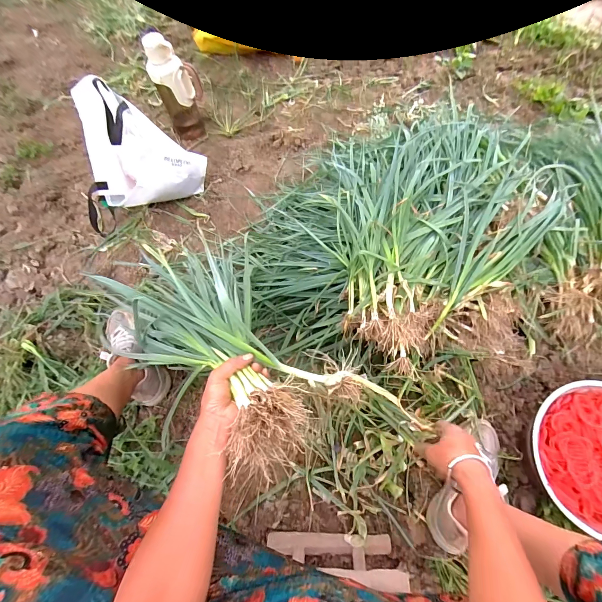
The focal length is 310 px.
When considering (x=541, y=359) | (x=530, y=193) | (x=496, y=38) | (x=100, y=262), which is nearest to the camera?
(x=530, y=193)

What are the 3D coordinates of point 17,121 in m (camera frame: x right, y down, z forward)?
(-1.072, -0.677, 1.189)

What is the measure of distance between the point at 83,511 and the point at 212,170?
99.7cm

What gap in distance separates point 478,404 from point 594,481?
20.7 cm

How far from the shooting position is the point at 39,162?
1.095m

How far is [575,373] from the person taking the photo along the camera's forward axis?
2.438 feet

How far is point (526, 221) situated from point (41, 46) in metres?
2.043

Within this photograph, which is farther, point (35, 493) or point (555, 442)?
point (555, 442)

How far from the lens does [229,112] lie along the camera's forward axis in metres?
1.192

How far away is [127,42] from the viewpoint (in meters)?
1.413

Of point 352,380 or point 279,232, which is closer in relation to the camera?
point 352,380

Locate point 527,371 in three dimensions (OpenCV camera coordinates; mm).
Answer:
(537, 168, 747)

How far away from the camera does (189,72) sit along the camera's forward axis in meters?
0.979

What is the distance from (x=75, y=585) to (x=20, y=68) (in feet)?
6.244

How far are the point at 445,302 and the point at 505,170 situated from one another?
362 mm

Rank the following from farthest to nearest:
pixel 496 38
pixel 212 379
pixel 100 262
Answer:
pixel 496 38 → pixel 100 262 → pixel 212 379

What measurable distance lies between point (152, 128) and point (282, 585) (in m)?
0.952

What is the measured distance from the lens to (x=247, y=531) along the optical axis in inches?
25.49

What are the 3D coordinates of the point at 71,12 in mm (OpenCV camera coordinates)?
(-1081, -1359, 1486)

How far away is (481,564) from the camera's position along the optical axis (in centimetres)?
34.4

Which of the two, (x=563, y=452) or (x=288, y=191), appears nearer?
(x=563, y=452)

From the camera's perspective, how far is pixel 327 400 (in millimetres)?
706

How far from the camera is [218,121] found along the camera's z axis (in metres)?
1.159
